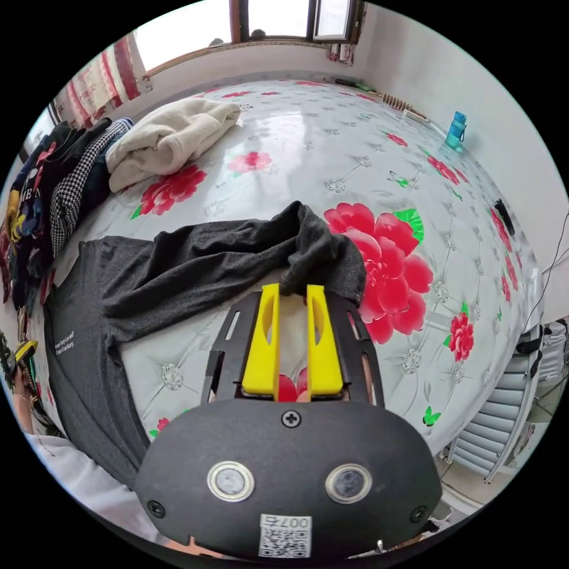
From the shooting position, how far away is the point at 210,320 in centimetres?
19.7

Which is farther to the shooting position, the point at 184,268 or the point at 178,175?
the point at 178,175

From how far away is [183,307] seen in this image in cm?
19.4

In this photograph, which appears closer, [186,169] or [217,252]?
[217,252]

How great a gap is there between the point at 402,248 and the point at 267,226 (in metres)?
0.218

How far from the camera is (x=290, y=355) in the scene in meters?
0.187

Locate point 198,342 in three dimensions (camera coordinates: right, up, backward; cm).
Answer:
(-11.1, -6.8, -18.9)

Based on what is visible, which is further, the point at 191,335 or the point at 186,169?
the point at 186,169

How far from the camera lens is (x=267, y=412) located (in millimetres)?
45

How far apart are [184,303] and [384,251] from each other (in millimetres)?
298

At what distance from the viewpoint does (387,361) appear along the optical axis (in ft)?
0.603

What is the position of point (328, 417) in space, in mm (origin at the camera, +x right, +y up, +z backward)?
(14, -41, -43)

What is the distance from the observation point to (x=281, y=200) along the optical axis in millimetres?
252

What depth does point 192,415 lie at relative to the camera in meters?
0.043

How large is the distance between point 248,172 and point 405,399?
46.8 centimetres

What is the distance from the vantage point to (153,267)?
198mm

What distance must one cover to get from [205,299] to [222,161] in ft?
1.016

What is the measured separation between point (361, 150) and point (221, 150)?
347 mm

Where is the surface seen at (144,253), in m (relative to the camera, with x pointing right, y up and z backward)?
(-0.234, 0.059, -0.213)

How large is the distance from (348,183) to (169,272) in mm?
336

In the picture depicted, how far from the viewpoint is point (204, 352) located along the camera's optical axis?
0.610 feet
